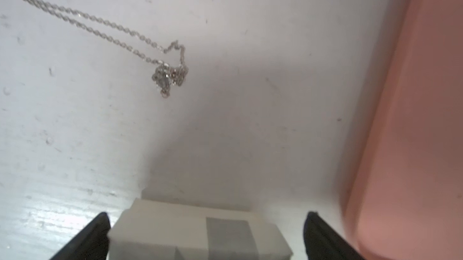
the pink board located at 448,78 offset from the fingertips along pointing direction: 5.6 cm.
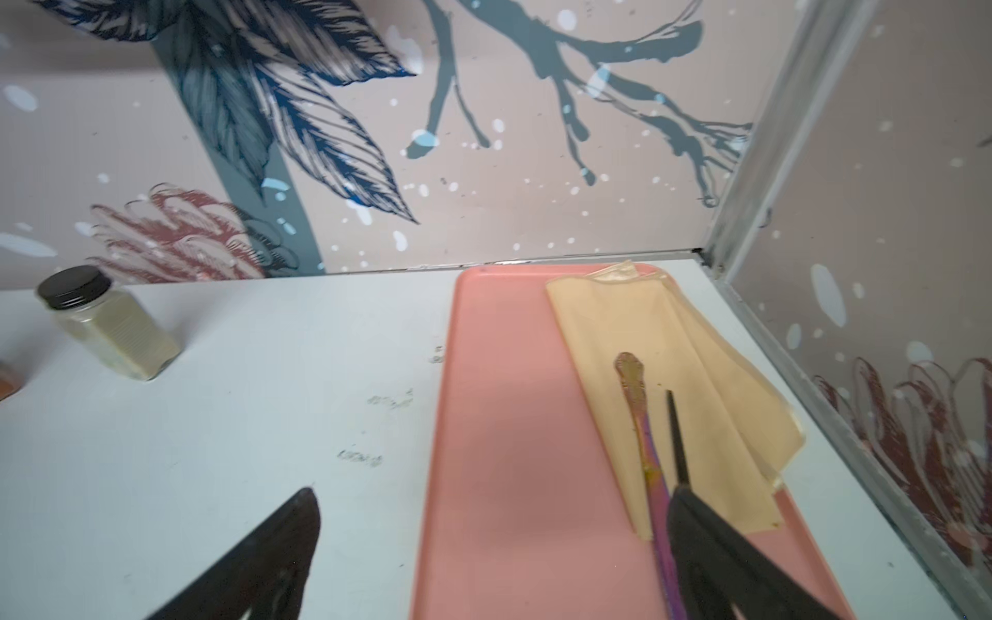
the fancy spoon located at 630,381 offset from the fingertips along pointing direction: 20.6 cm.
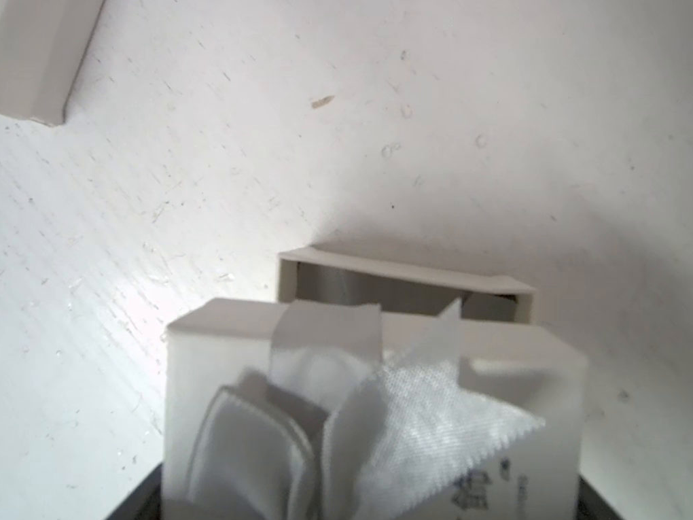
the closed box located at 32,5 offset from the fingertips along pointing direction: 9.1 cm.
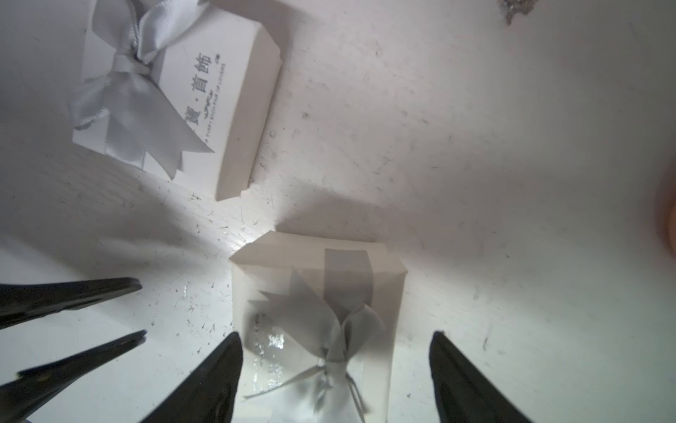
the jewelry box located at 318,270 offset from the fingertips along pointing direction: 1.4 cm.
